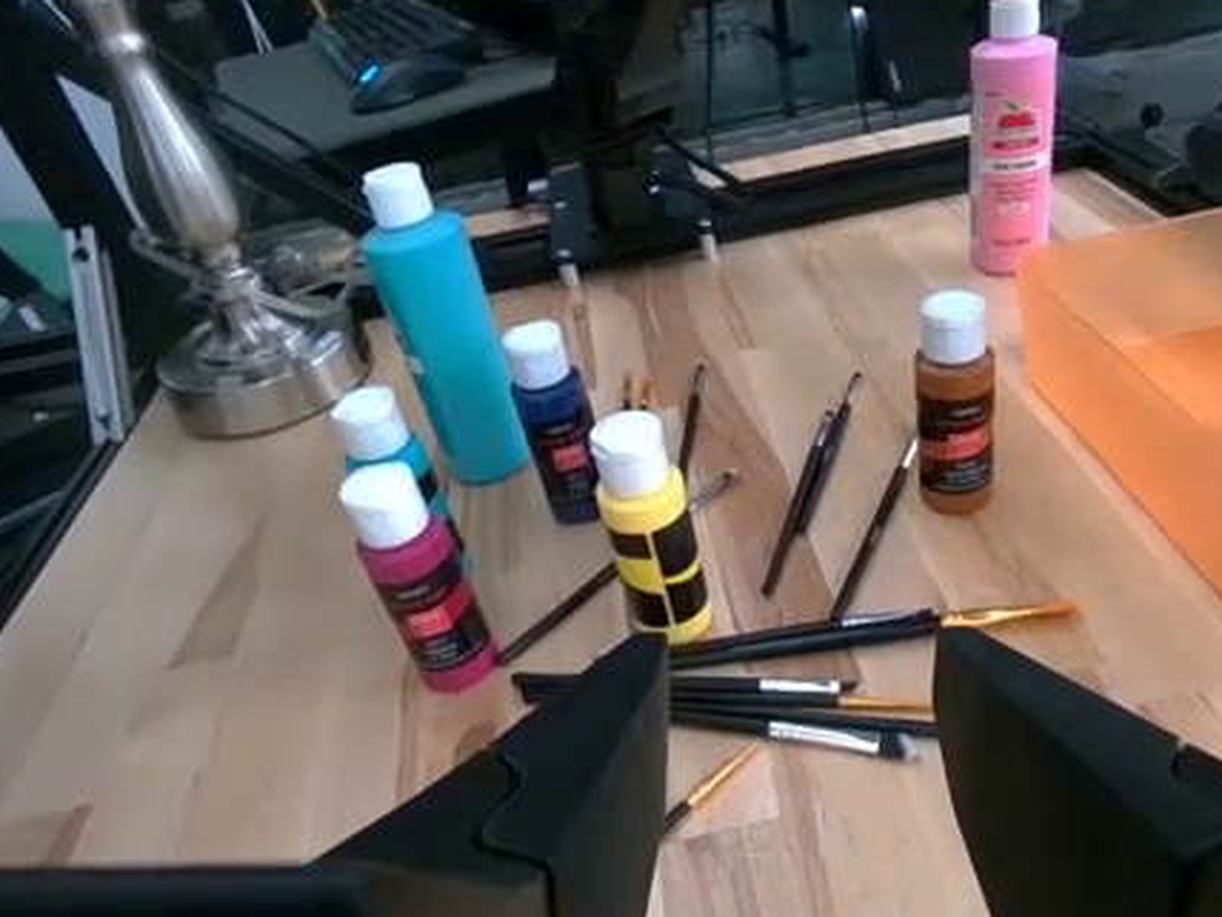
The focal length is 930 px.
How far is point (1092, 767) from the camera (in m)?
0.07
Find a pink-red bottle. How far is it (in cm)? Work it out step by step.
Location: (1017, 55)
Edge pixels: (972, 131), (1052, 131)
Apparent size = 1052 − 972 = 80 px
Physical size ≈ 4.7 cm
Distance from the camera = focal length × physical size / apparent size = 930 × 4.7 / 80 = 54.6 cm
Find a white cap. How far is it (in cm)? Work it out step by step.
Location: (384, 504)
Edge pixels: (368, 465), (400, 545)
Apparent size = √((400 − 368)² + (545 − 465)²) = 86 px
Physical size ≈ 3.2 cm
Distance from the camera = focal length × physical size / apparent size = 930 × 3.2 / 86 = 34.6 cm
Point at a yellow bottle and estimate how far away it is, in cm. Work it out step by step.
Location: (638, 475)
Edge pixels: (609, 537), (689, 519)
Apparent size = √((689 − 609)² + (537 − 519)²) = 82 px
Physical size ≈ 3.2 cm
Distance from the camera = focal length × physical size / apparent size = 930 × 3.2 / 82 = 36.3 cm
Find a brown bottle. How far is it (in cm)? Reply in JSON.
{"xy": [955, 361], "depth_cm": 38.2}
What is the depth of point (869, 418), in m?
0.50
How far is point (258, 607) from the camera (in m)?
0.45
